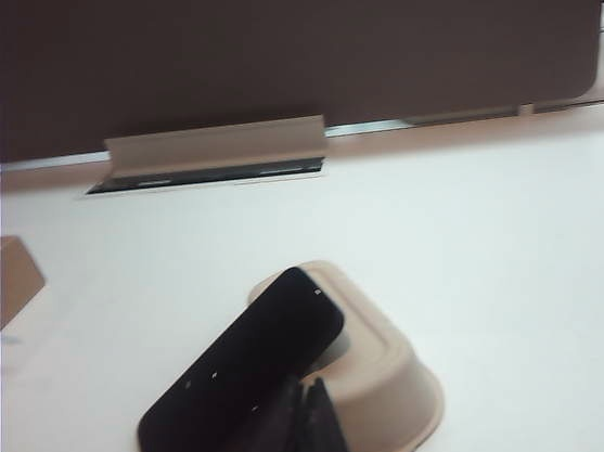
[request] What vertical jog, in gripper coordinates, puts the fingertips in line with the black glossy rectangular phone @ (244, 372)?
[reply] down by 17.5 cm
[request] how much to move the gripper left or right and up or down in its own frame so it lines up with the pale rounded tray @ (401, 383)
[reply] right by 3.7 cm, then down by 17.7 cm
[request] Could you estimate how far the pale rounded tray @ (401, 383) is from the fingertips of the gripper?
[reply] 23.3 cm
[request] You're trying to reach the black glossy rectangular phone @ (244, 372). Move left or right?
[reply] left
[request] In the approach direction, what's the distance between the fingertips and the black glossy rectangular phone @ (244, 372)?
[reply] 15.2 cm
